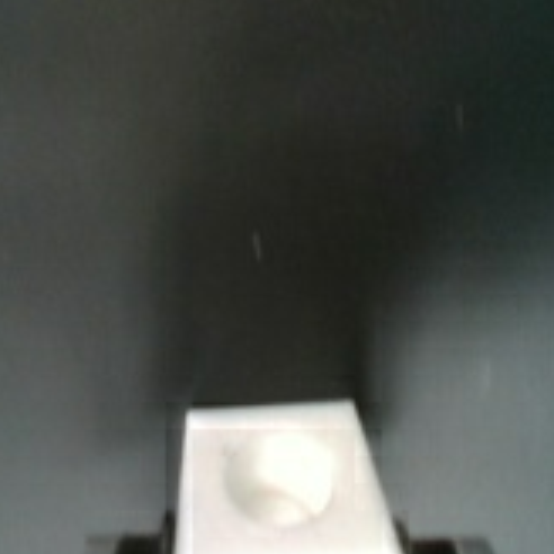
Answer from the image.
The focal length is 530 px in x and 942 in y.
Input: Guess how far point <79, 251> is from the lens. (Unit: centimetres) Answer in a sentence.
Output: The camera is separated from point <79, 251> by 9.0 cm.
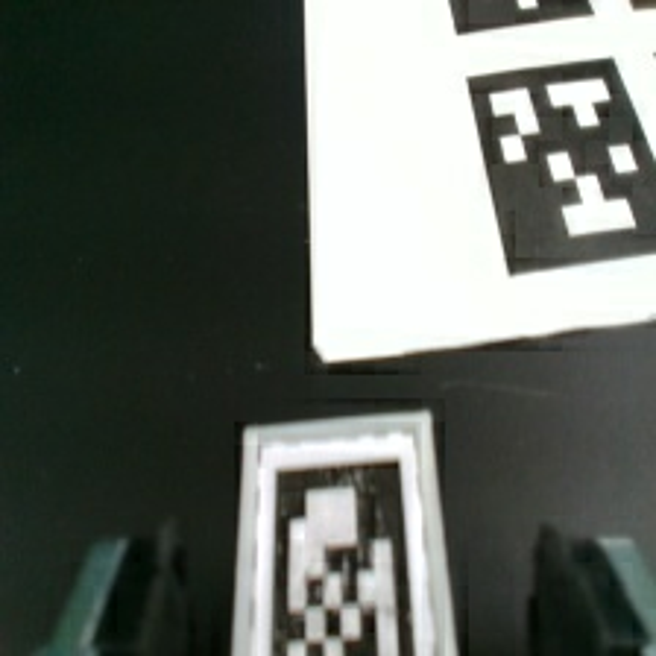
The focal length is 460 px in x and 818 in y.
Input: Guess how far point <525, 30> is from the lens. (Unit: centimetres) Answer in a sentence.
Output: The camera is separated from point <525, 30> by 15.9 cm.
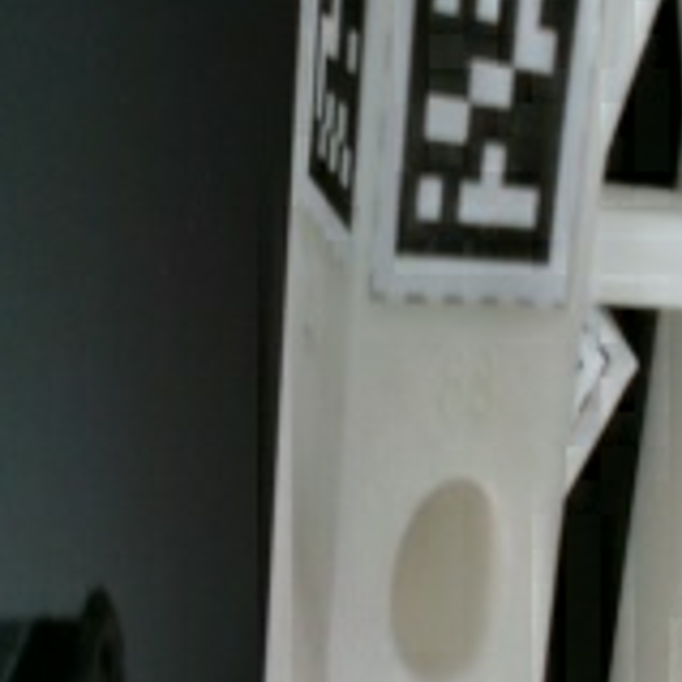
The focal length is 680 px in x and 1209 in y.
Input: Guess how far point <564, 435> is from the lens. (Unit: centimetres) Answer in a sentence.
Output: The camera is separated from point <564, 435> by 8.3 cm.
